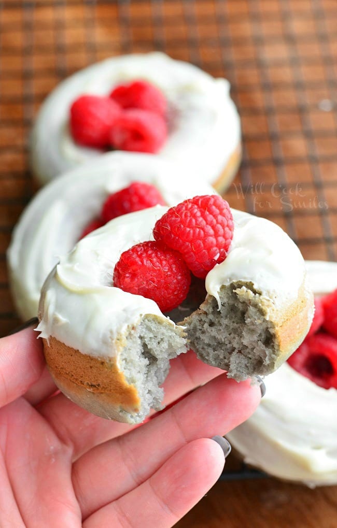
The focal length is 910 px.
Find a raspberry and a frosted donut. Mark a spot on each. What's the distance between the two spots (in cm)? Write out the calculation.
Raspberry: pixel (197, 231), depth ≈ 25.7 cm
Frosted donut: pixel (142, 338), depth ≈ 25.9 cm
Difference across the image ≈ 3.4 cm
Depth difference = 25.9 − 25.7 = 0.2 cm
Straight-line distance = √(difference across the image² + depth difference²) = √(3.4² + 0.2²) = 3.4 cm
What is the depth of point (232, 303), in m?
0.26
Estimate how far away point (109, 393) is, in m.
0.26
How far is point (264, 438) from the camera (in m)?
0.32
